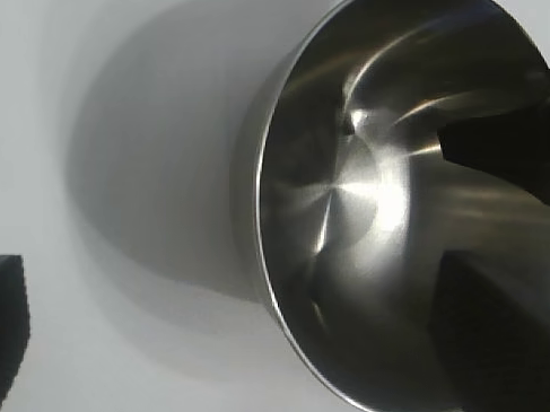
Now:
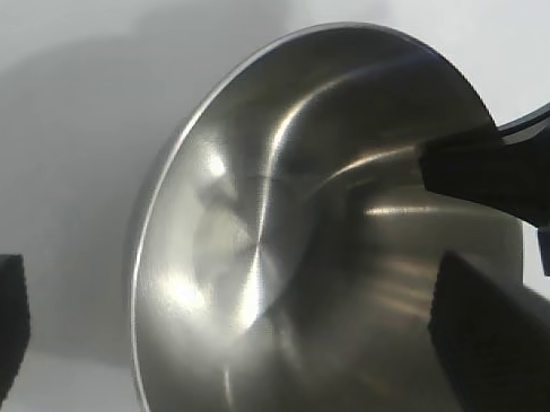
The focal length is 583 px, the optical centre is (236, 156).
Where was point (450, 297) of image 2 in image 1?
on the gripper
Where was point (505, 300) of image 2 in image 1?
on the gripper
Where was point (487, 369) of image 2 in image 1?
on the gripper
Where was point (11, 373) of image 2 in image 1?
on the gripper
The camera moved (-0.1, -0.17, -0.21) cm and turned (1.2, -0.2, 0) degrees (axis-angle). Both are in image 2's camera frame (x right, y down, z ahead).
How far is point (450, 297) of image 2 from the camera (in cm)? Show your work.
Match in image 1: it moves with the camera, so can't triangulate
Depth by eye ≈ 11.6 cm
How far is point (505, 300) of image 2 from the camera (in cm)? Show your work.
Match in image 1: it moves with the camera, so can't triangulate
Depth by eye ≈ 9.7 cm
